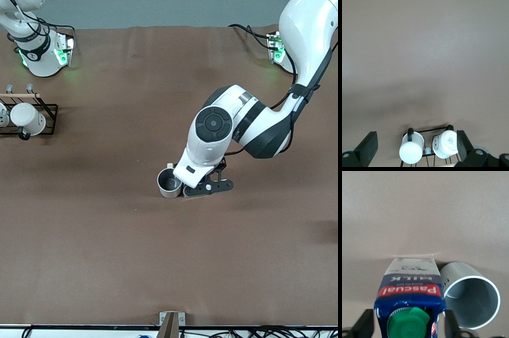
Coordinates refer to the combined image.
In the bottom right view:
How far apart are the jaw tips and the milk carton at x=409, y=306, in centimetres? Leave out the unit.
2.8
